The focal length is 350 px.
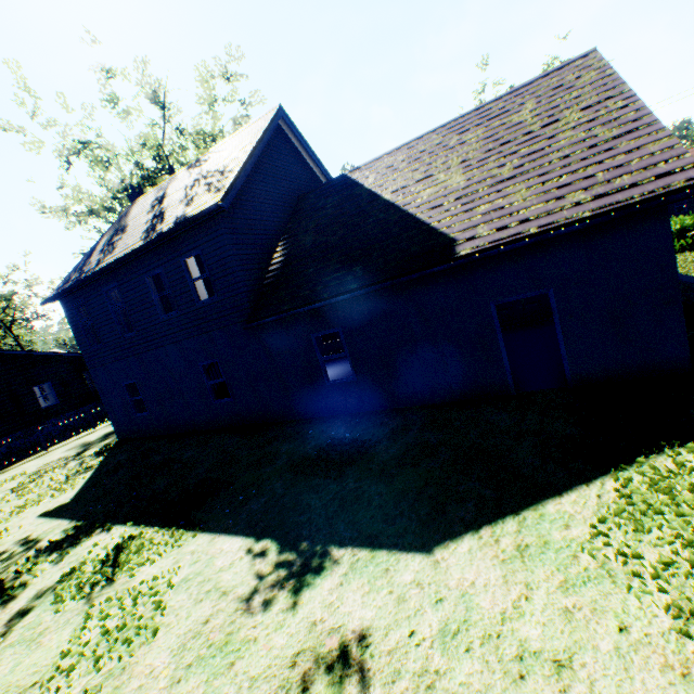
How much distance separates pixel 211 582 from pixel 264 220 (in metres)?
10.8

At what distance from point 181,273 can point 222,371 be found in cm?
357

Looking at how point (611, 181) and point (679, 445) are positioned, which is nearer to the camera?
point (679, 445)

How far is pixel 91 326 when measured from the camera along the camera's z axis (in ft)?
52.5

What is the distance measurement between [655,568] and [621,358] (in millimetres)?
4971

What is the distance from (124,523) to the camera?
7.73 metres

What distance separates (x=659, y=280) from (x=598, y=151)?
10.0 ft

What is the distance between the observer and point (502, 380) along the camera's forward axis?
821 cm

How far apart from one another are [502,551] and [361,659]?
1.94 m

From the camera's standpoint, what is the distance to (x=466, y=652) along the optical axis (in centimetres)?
316

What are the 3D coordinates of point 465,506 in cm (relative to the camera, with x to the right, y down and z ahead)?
(171, 230, 500)

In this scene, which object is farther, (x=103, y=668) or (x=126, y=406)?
(x=126, y=406)

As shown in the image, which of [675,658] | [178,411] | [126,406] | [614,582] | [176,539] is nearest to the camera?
[675,658]

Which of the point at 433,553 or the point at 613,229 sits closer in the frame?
the point at 433,553

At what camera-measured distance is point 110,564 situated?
20.7ft

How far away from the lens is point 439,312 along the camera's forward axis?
841 cm

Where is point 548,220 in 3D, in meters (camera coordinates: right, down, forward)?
(4.02, -2.52, 6.93)

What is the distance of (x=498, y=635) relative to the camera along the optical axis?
321cm

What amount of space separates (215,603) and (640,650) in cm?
462

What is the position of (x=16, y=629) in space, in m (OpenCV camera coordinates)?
(-5.07, 4.33, 5.32)

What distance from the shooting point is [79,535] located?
7801 mm

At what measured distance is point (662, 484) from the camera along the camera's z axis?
4.27m

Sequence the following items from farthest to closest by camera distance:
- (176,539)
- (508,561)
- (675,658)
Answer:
(176,539), (508,561), (675,658)
